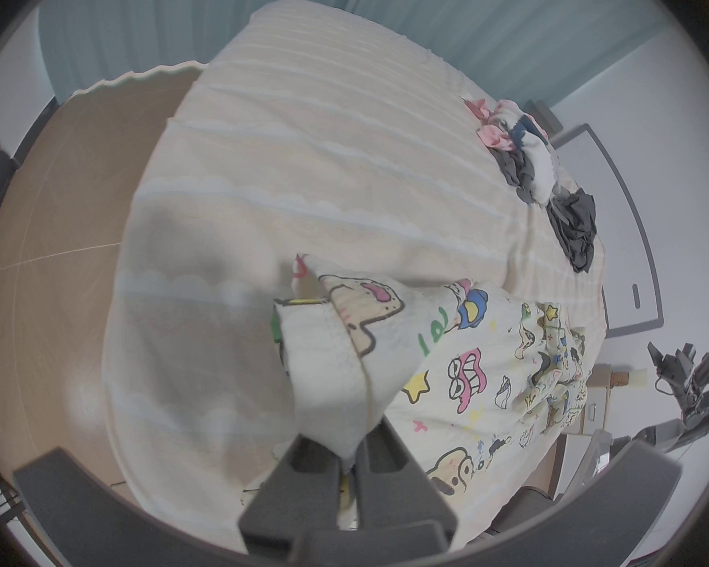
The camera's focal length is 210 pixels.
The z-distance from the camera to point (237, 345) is 4.4 in.
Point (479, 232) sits 9.8 in from the camera.
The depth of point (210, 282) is 4.6 in.
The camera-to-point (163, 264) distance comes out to 4.2 in.
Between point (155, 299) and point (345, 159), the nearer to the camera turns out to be point (155, 299).
